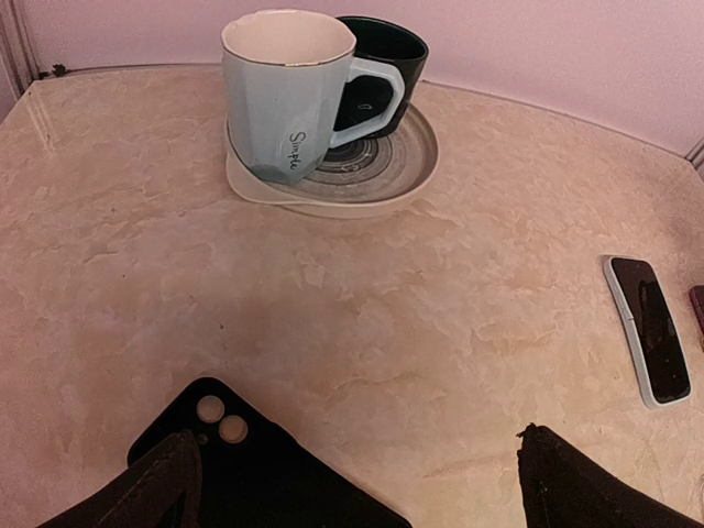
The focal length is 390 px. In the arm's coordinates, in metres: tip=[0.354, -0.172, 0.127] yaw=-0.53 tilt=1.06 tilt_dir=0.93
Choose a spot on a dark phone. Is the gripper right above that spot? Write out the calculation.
Dark phone: at (666, 365)
Where the gripper would land: (315, 476)
Gap right in the image ~ 0.306 m
Gap up in the image ~ 0.057 m
Image right, in the arm's axes = (cos(yaw), sin(yaw)) = (cos(-0.53), sin(-0.53)) = (0.863, -0.506)
Image up, in the arm's axes = (-sin(yaw), cos(yaw)) = (0.506, 0.863)
Move = gap right * image right + gap up * image up = 0.306 * (0.863, -0.506) + 0.057 * (0.506, 0.863) = (0.293, -0.106) m
New position = tip + move = (0.354, -0.172) + (0.293, -0.106) = (0.647, -0.278) m
Distance to move = sqrt(0.293**2 + (-0.106)**2) = 0.312 m
Lined up (within 0.02 m)? 0.312 >= 0.02, so no
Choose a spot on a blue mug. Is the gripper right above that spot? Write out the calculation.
Blue mug: at (265, 87)
Where the gripper would land: (315, 476)
Gap right in the image ~ -0.046 m
Gap up in the image ~ 0.182 m
Image right, in the arm's axes = (cos(yaw), sin(yaw)) = (cos(-0.53), sin(-0.53)) = (0.863, -0.506)
Image up, in the arm's axes = (-sin(yaw), cos(yaw)) = (0.506, 0.863)
Move = gap right * image right + gap up * image up = -0.046 * (0.863, -0.506) + 0.182 * (0.506, 0.863) = (0.052, 0.180) m
New position = tip + move = (0.354, -0.172) + (0.052, 0.180) = (0.406, 0.008) m
Distance to move = sqrt(0.052**2 + 0.180**2) = 0.187 m
Lined up (within 0.02 m)? 0.187 >= 0.02, so no
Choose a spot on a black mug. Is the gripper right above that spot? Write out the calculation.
Black mug: at (387, 43)
Where the gripper would land: (315, 476)
Gap right in the image ~ 0.040 m
Gap up in the image ~ 0.329 m
Image right, in the arm's axes = (cos(yaw), sin(yaw)) = (cos(-0.53), sin(-0.53)) = (0.863, -0.506)
Image up, in the arm's axes = (-sin(yaw), cos(yaw)) = (0.506, 0.863)
Move = gap right * image right + gap up * image up = 0.040 * (0.863, -0.506) + 0.329 * (0.506, 0.863) = (0.201, 0.264) m
New position = tip + move = (0.354, -0.172) + (0.201, 0.264) = (0.555, 0.092) m
Distance to move = sqrt(0.201**2 + 0.264**2) = 0.332 m
Lined up (within 0.02 m)? 0.332 >= 0.02, so no
